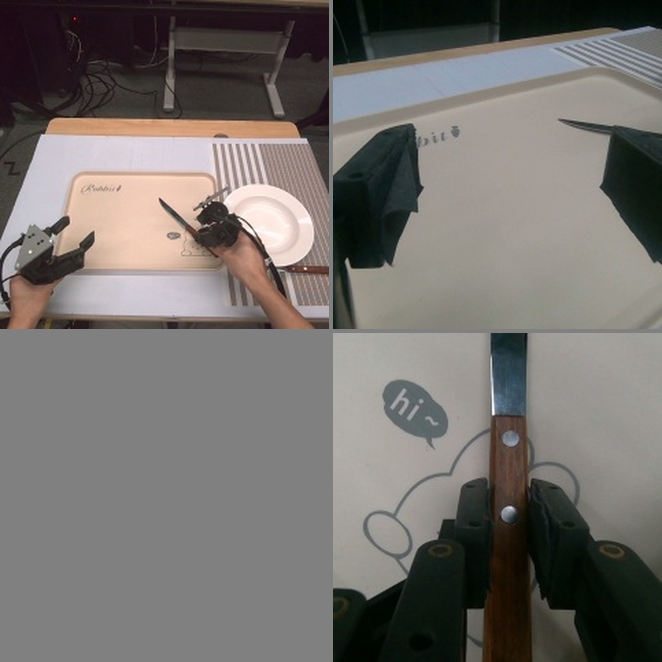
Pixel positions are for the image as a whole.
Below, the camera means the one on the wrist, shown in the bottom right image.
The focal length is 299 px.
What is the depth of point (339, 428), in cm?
12.3
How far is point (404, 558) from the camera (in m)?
0.115
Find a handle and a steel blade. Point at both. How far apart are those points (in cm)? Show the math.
Handle: pixel (509, 539), depth: about 9.1 cm
Steel blade: pixel (509, 374), depth: about 10.2 cm
Offset across the image: about 5.5 cm
Depth offset = 10.2 - 9.1 = 1.1 cm
Total distance = sqrt(offset across the image^2 + depth offset^2) = sqrt(5.5^2 + 1.1^2) = 5.6 cm
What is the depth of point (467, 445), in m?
0.117
